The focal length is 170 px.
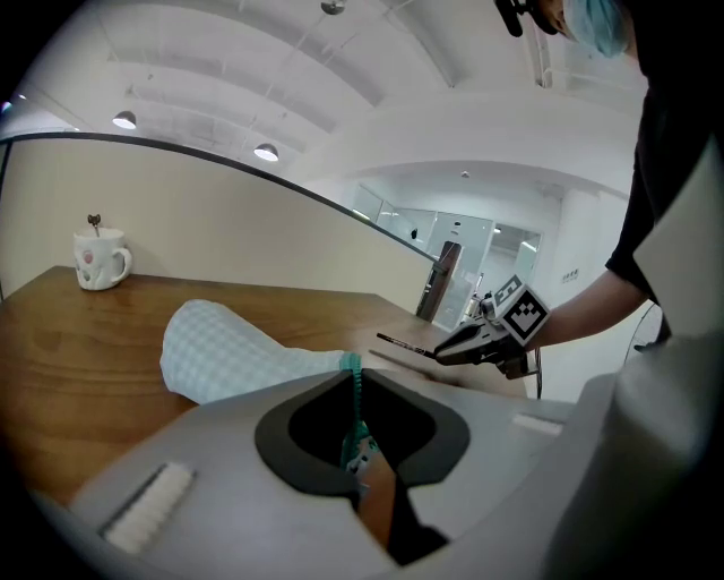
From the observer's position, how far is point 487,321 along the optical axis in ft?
0.828

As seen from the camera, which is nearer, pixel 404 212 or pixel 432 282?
pixel 432 282

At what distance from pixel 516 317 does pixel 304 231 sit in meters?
0.483

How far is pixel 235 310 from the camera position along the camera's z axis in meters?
0.258

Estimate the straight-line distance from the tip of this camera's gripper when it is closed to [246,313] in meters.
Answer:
0.255

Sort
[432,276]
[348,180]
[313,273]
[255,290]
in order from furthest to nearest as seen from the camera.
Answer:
[348,180] → [432,276] → [313,273] → [255,290]

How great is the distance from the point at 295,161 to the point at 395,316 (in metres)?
5.643

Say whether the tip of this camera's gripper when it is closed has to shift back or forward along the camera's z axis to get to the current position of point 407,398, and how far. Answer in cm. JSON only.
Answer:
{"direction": "back", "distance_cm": 4.3}

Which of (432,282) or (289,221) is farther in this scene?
(432,282)

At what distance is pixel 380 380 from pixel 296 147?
5.419m

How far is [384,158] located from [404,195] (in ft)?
6.496

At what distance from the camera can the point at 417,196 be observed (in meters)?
3.689

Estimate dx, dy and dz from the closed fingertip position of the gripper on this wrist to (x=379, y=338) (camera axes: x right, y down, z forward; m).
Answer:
(0.036, 0.052, 0.234)

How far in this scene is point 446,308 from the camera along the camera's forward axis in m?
3.324

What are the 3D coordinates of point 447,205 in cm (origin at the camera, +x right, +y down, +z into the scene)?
(193.6, -177.8, 325.5)

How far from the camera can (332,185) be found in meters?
3.312

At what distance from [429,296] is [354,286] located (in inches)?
43.66

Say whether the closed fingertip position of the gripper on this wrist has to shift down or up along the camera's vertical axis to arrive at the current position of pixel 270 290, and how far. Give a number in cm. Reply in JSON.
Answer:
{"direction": "up", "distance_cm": 4.5}

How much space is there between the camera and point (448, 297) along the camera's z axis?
3.304 metres

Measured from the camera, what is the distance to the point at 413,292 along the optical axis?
3.326 ft

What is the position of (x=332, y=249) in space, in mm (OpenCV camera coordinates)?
(-82, -117, 521)

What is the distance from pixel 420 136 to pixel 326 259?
93.88 inches

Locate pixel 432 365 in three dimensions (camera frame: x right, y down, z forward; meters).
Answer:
(0.142, 0.148, 0.293)

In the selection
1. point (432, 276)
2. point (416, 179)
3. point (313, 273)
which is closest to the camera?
point (313, 273)

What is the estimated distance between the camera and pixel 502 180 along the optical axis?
234.1cm

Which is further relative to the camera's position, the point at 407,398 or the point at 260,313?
the point at 260,313

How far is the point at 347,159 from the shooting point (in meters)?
2.731
